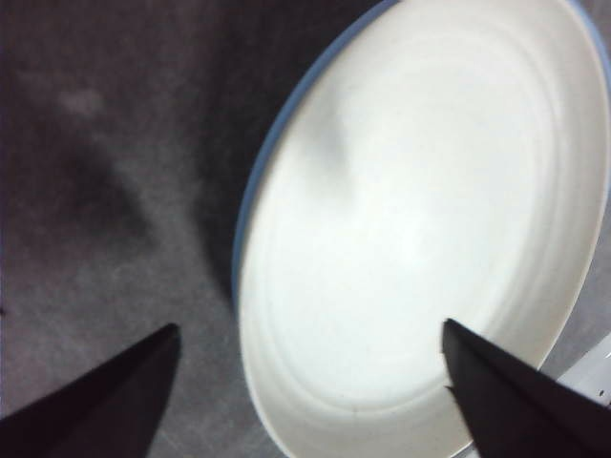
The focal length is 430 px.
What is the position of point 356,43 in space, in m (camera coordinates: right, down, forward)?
(0.013, -0.056, 0.132)

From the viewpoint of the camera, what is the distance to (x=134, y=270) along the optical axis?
14.9 cm

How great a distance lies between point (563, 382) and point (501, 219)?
19.0 centimetres

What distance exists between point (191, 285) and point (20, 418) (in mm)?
85

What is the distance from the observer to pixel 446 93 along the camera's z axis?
6.66 inches

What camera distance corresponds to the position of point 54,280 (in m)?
0.139

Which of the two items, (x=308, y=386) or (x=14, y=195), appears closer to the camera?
(x=14, y=195)

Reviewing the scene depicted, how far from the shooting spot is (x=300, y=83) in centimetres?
14.8

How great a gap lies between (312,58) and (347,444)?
162mm

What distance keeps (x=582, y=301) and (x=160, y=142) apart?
294mm

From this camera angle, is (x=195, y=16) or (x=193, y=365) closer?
(x=195, y=16)

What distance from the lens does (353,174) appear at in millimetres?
164

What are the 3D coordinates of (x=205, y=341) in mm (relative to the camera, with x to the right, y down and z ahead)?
(-42, 44, 171)

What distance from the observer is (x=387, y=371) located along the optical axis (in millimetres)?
211

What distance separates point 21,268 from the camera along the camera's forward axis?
0.437ft

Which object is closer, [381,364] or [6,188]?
[6,188]

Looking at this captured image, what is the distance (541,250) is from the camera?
0.228m

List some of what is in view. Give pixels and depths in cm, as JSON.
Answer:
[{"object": "white plate", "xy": [420, 220], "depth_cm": 18.9}]
